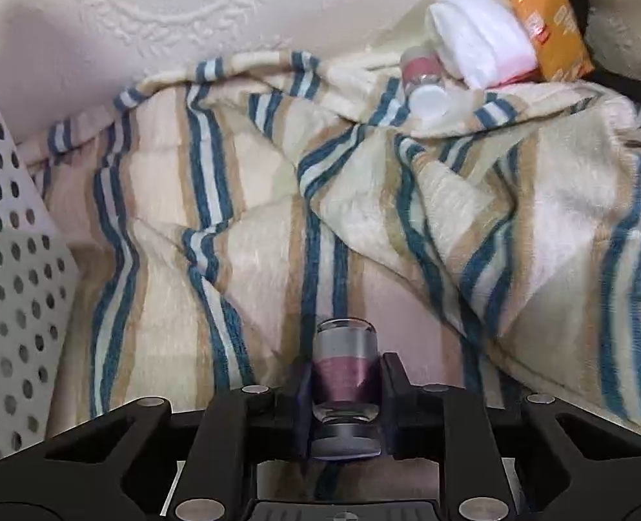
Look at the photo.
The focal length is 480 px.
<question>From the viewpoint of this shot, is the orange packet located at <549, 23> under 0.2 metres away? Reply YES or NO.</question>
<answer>NO.</answer>
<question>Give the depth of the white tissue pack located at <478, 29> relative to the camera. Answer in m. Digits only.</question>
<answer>0.243</answer>
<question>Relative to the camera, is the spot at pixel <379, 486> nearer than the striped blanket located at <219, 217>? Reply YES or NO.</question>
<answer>YES.</answer>
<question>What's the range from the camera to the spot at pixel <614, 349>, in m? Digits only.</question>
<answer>0.115</answer>
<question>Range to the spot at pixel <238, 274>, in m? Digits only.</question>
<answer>0.204</answer>
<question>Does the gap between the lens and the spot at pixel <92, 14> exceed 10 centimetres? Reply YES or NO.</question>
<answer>YES.</answer>
